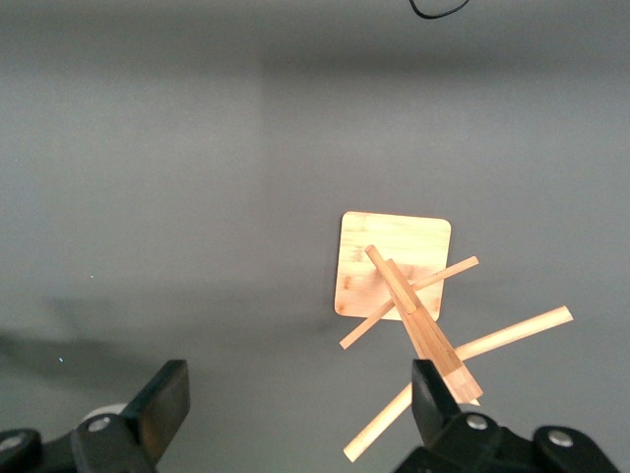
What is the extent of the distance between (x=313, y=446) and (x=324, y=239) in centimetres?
35.2

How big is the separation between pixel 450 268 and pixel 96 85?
1.843 ft

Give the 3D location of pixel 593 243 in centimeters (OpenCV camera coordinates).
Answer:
(41.7, 0.9, 57.2)

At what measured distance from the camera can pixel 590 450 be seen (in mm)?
92

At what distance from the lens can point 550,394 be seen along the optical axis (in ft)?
2.00

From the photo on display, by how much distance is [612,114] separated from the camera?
1.786 ft

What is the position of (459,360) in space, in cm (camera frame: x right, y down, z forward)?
(9.5, 8.2, 25.5)

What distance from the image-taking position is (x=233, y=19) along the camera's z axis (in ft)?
1.78

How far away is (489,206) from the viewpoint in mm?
569

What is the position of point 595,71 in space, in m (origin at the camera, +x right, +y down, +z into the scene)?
(0.394, -0.237, 0.537)

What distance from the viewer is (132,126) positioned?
1.869 feet

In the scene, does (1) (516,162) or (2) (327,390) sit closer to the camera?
(1) (516,162)

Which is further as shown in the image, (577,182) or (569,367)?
(569,367)

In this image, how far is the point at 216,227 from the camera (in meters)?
0.59

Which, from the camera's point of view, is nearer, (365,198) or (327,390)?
(365,198)

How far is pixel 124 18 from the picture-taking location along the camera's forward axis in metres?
0.55

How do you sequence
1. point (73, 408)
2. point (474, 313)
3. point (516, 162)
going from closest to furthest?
point (516, 162) < point (474, 313) < point (73, 408)

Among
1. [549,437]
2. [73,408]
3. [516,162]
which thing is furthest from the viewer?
[73,408]

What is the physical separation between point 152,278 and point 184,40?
0.36m

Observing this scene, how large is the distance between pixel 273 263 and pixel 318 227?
0.09m

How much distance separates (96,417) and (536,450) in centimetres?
11.9

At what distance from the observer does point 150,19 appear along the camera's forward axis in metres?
0.55

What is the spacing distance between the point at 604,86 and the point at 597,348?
0.40 meters
